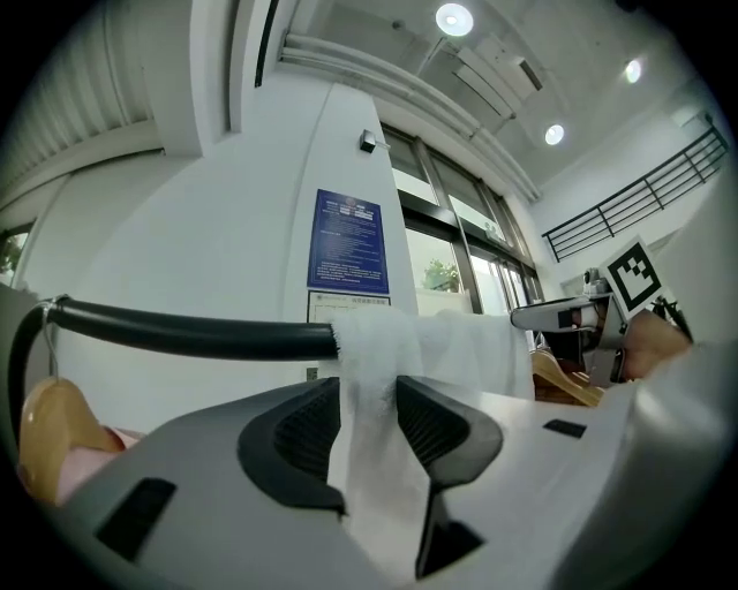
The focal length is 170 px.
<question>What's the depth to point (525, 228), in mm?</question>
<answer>3007</answer>
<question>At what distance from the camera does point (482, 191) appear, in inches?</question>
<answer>112.2</answer>
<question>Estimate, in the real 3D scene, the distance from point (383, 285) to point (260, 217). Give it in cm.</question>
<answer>51.8</answer>
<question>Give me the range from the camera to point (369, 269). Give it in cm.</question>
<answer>64.5</answer>
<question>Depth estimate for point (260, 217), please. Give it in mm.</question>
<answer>533</answer>
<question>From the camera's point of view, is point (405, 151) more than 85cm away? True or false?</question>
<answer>True</answer>
